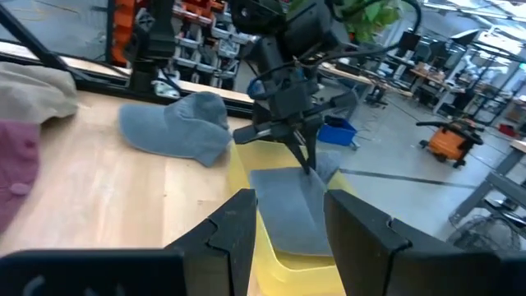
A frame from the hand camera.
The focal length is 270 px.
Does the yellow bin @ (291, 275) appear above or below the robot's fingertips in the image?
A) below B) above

A)

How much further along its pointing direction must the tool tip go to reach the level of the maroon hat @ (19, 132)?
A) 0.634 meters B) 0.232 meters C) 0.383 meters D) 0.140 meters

B)

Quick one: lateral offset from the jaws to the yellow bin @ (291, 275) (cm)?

right: 1.7 centimeters

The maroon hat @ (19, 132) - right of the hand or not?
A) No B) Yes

A)

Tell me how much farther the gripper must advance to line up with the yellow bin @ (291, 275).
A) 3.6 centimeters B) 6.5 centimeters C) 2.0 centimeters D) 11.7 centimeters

D)

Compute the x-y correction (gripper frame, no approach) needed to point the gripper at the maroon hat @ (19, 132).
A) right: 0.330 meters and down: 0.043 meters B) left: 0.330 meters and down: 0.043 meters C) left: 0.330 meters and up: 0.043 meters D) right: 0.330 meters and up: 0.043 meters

B)

